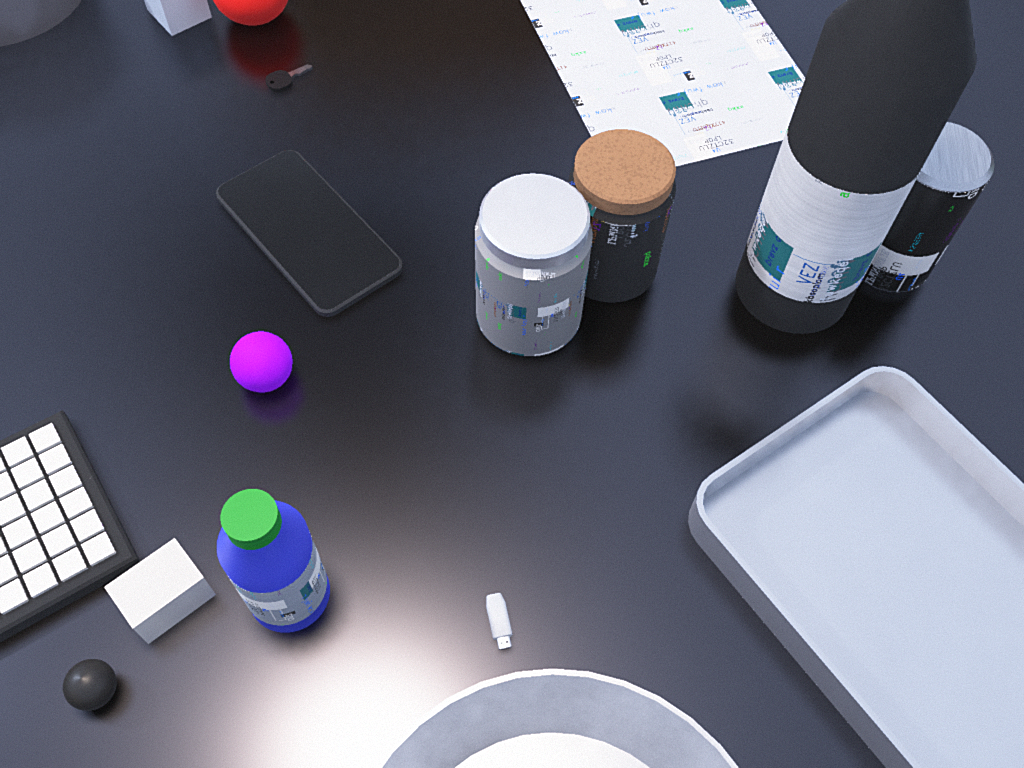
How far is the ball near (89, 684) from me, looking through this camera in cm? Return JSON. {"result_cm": 57.3}
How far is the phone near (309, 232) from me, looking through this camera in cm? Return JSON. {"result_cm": 77.5}
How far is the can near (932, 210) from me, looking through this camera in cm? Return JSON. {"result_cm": 68.3}
